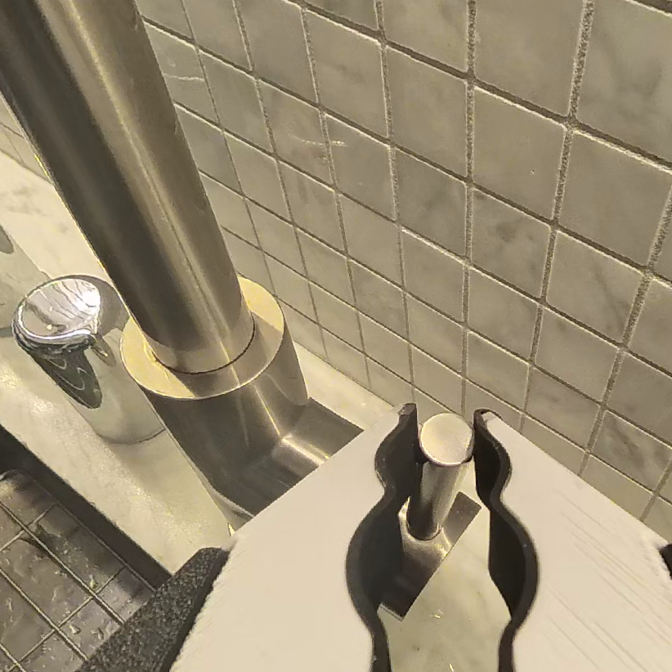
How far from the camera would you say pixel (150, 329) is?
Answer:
~18.0 centimetres
